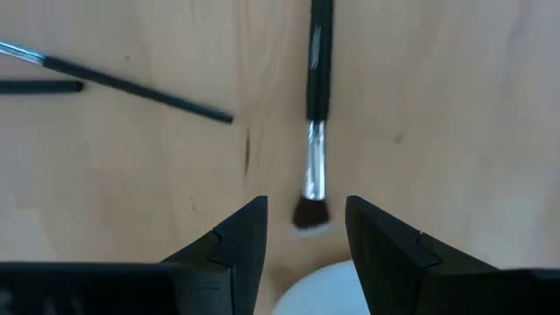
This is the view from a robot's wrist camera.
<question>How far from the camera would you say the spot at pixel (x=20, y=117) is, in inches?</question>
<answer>~6.7 inches</answer>
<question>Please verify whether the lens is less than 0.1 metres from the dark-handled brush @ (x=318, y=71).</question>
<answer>no</answer>
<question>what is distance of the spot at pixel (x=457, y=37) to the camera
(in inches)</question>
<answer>~5.6 inches</answer>
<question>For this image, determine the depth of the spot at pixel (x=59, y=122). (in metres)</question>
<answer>~0.171 metres</answer>
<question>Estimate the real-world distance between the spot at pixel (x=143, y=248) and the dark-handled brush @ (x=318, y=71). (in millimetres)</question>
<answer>~172 millimetres</answer>
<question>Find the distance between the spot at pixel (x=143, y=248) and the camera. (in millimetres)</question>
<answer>~203 millimetres</answer>
